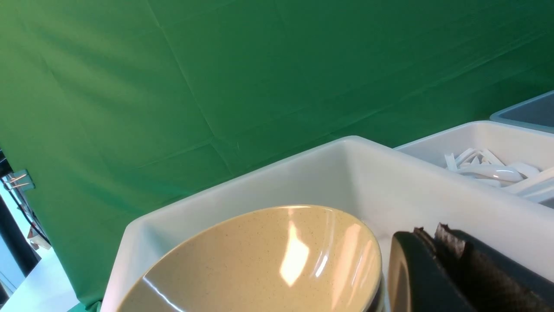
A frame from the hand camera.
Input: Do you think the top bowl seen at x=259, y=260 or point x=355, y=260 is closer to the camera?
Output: Point x=355, y=260
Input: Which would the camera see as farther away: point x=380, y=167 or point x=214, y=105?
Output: Point x=214, y=105
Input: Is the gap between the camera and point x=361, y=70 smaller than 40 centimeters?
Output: No
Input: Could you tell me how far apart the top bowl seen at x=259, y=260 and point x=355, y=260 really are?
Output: 11.7 centimeters
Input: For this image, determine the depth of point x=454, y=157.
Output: 70.2 centimeters
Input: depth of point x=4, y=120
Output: 60.7 centimeters
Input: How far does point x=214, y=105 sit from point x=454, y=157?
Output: 43.2 centimeters
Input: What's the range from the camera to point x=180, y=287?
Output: 38.2 centimeters
